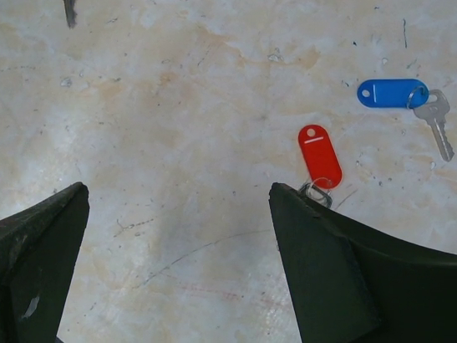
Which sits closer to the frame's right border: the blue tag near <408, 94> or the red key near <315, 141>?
The blue tag.
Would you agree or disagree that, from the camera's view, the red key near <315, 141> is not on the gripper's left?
Agree.
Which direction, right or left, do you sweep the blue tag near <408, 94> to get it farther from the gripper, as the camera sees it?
Right.
